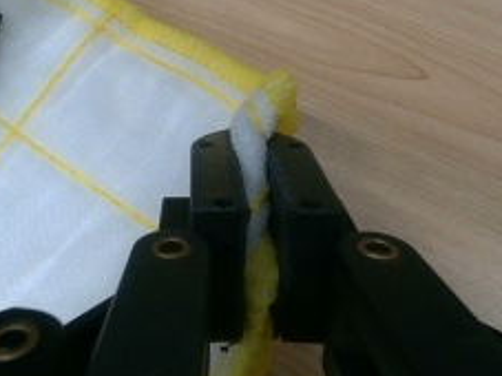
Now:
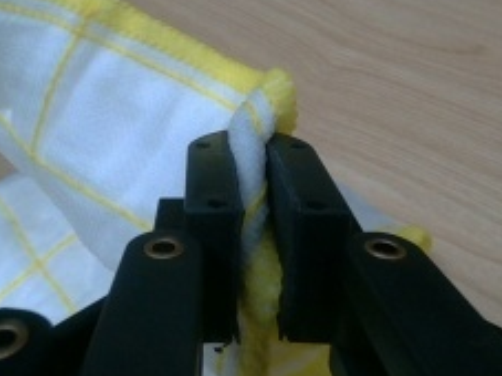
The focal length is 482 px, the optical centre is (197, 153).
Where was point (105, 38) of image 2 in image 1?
moved
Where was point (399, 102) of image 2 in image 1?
hidden
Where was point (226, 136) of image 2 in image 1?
moved
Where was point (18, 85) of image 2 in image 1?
moved
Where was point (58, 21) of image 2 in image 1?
moved
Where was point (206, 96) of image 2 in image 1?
moved
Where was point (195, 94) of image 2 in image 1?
moved
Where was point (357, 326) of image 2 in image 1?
on the gripper
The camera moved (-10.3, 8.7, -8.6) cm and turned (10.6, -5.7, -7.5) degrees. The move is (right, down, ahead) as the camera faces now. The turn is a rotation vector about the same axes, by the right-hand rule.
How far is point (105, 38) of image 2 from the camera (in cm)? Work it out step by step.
In image 1: it moved, so can't triangulate
Depth by eye ≈ 11.5 cm
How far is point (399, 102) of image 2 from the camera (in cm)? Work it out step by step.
In image 1: hidden, so can't triangulate
Depth by eye ≈ 20.3 cm
